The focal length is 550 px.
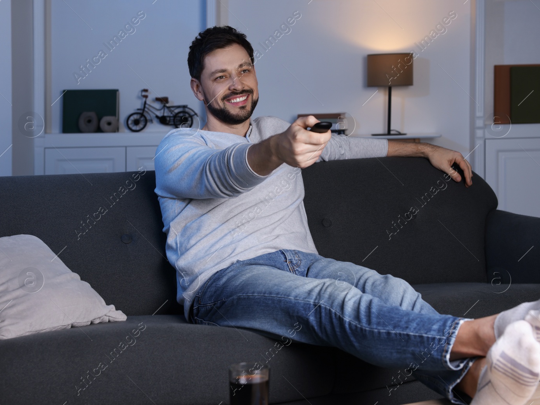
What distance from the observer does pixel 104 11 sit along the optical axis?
14.1 ft

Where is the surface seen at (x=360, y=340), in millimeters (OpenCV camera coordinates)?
(182, 279, 1103)

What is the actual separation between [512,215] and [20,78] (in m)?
3.29

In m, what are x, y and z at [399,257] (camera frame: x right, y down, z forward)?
(0.46, 0.20, 1.96)

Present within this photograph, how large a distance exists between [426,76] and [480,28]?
21.1 inches

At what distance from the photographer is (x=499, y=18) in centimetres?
439

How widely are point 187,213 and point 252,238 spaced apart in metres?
0.20

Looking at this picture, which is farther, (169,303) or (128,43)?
(128,43)

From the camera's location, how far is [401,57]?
4.19 m

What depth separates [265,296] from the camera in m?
1.27

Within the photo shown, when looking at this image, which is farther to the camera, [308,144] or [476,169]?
[476,169]

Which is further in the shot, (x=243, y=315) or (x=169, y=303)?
(x=169, y=303)

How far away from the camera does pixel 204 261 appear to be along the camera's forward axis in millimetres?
1481

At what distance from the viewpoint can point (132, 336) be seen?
1221 millimetres

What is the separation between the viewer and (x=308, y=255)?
1.62 m

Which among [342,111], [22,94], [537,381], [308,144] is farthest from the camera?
[342,111]

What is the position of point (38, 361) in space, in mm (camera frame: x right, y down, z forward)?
(-489, 335, 1147)

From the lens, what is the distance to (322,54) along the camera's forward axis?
14.7 feet

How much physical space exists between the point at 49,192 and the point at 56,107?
285 cm

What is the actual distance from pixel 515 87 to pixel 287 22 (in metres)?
1.90

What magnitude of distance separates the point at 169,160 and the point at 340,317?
65cm

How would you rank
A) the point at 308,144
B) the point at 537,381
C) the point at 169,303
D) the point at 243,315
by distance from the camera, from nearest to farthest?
1. the point at 537,381
2. the point at 308,144
3. the point at 243,315
4. the point at 169,303

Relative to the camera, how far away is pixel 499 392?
2.85 feet
